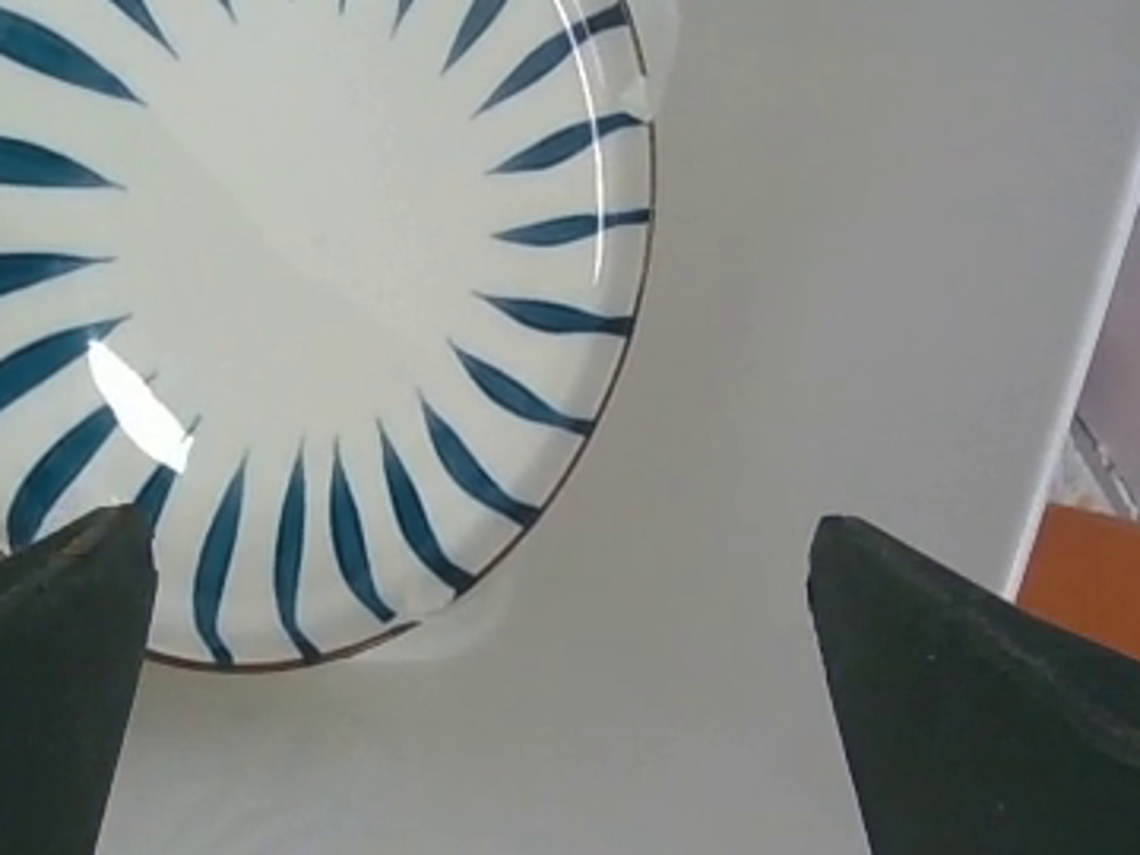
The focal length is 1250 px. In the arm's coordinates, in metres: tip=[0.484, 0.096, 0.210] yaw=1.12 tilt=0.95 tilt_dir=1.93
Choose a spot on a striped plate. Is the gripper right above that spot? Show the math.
Striped plate: pixel (258, 223)
Where the gripper would land: (13, 362)
Error right in the picture ~ 0.062 m
Error up in the picture ~ 0.022 m
Picture right, in the arm's axes = (cos(yaw), sin(yaw)) = (cos(1.12), sin(1.12)) = (0.436, 0.900)
Picture up, in the arm's axes = (-sin(yaw), cos(yaw)) = (-0.900, 0.436)
Move = error right * picture right + error up * picture up = 0.062 * (0.436, 0.900) + 0.022 * (-0.900, 0.436) = (0.007, 0.065) m
Target = tip + move = (0.484, 0.096) + (0.007, 0.065) = (0.491, 0.161) m
Distance to move = sqrt(0.007**2 + 0.065**2) = 0.065 m
Lined up (within 0.02 m)? 0.065 >= 0.02, so no
